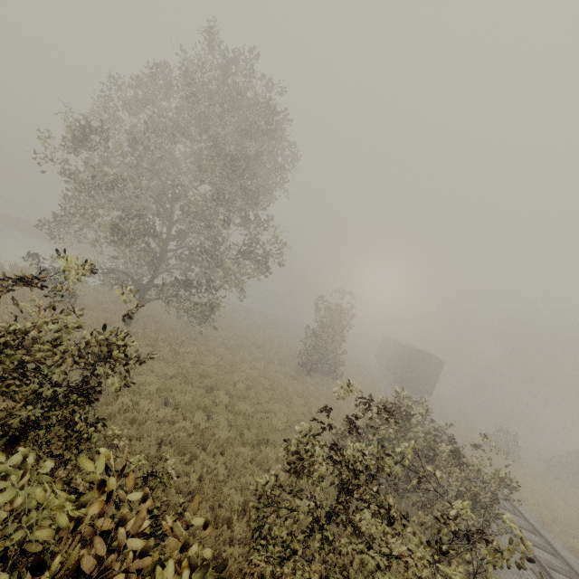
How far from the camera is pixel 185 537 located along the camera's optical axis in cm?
262

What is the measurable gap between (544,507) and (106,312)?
26919 millimetres

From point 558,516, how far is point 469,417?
20.6 m

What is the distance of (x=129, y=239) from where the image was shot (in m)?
12.5

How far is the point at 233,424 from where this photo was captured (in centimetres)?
1083

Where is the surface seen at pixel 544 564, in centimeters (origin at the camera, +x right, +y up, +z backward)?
(799, -861, -908)

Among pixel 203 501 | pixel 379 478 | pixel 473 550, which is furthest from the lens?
pixel 379 478

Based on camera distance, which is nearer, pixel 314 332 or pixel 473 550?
pixel 473 550

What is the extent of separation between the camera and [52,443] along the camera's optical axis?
13.1 ft

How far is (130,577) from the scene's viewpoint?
84.9 inches

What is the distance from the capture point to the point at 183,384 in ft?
38.2

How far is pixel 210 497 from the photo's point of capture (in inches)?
276

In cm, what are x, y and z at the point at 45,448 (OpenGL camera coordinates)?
(-297, -193, -352)

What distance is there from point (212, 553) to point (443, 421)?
2896 centimetres

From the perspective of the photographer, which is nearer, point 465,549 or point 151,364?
point 465,549

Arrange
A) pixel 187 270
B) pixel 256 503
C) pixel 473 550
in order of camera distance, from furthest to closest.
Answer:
pixel 187 270, pixel 256 503, pixel 473 550

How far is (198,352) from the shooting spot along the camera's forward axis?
696 inches

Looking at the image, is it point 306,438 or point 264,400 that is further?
point 264,400

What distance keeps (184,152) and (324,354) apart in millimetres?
17690

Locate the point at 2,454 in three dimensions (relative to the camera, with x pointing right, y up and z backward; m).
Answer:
(-2.38, -1.37, -2.39)
